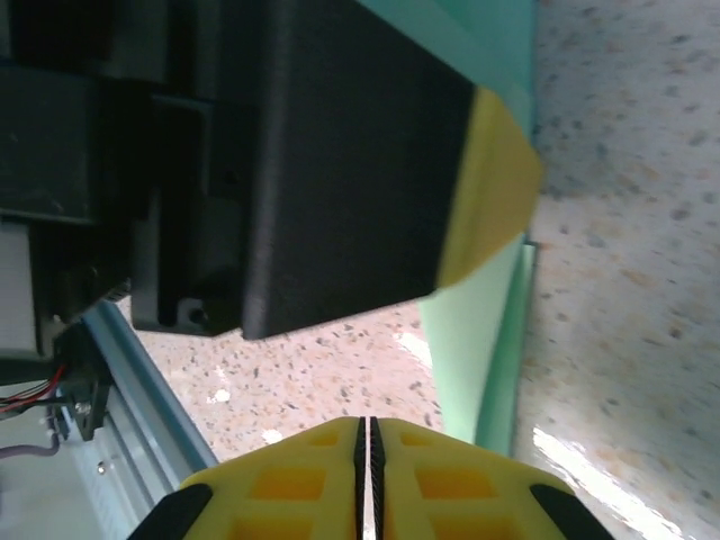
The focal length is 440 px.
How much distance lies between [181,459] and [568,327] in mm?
250

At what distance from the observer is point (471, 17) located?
13.4 cm

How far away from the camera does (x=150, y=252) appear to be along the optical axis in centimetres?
7.7

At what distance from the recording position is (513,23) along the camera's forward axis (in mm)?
126

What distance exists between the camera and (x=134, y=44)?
0.220 ft

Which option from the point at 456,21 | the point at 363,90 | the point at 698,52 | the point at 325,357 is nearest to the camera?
the point at 363,90

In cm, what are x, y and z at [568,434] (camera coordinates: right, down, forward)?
(5.6, 4.3, 11.9)

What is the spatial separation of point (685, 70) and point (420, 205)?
0.078m

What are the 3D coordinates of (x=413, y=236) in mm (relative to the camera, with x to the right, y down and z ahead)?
(9, -7, 78)

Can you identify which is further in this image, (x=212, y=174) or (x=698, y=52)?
(x=698, y=52)

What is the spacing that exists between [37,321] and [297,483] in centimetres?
4.6

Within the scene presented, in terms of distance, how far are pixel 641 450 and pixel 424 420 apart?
0.064m

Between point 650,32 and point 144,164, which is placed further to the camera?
point 650,32

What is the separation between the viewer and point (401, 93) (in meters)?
0.069

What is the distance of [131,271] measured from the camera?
8.0cm

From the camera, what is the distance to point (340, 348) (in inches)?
6.97

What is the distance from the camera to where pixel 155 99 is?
7.0 centimetres

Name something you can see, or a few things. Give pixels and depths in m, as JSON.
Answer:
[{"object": "paper", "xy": [473, 338], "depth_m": 0.138}]
